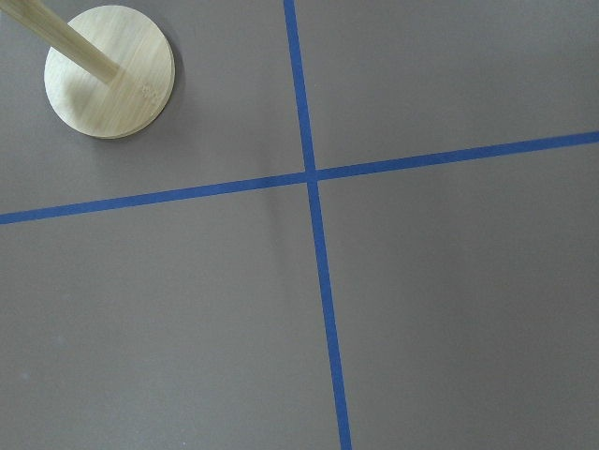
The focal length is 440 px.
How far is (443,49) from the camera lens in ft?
1.312

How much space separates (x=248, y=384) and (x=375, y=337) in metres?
0.127

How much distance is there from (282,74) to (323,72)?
3.9 cm

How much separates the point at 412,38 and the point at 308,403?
1.149ft

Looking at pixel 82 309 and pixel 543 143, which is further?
pixel 82 309

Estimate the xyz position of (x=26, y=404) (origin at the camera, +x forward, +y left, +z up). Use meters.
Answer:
(0.427, 0.269, -0.174)

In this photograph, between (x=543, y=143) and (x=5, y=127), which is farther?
(x=5, y=127)

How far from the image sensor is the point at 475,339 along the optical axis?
39.0cm

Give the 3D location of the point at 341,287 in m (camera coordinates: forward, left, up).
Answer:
(0.402, -0.038, -0.055)

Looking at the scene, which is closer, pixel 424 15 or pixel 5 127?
pixel 424 15

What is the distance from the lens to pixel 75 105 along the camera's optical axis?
1.371 ft

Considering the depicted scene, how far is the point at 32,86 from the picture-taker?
0.435 meters

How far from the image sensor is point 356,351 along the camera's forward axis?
0.399 metres

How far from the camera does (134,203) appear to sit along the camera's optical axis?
16.63 inches

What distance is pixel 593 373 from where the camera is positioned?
380mm

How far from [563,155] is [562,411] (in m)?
0.226

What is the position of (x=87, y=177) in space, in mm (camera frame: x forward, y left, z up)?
(427, 208, 49)

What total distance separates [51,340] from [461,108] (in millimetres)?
449

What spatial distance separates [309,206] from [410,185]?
9.5 centimetres

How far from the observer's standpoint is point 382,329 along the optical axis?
39.8 cm

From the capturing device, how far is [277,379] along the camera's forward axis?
40.5 centimetres
